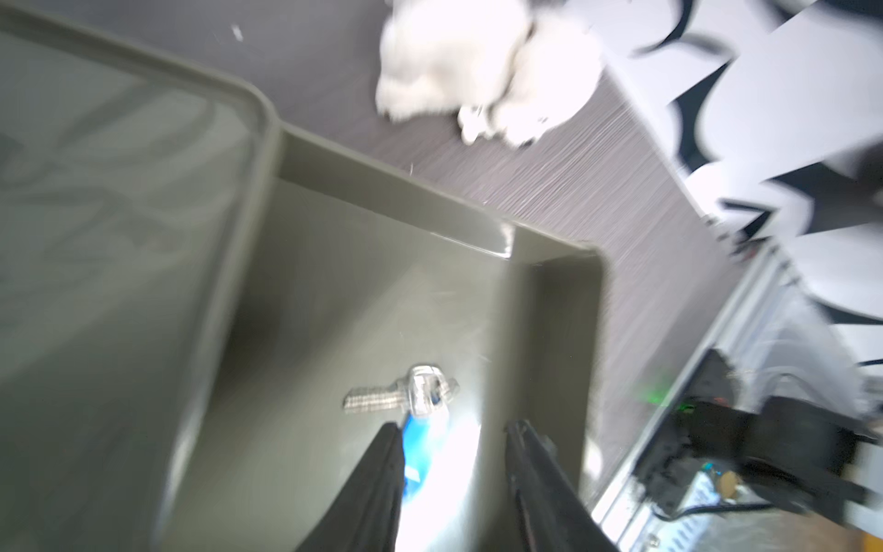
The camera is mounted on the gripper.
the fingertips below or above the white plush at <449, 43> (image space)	below
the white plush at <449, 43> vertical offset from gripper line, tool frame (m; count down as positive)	-0.128
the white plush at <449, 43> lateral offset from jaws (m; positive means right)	-0.001
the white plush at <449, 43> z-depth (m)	0.261
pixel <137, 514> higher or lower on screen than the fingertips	lower
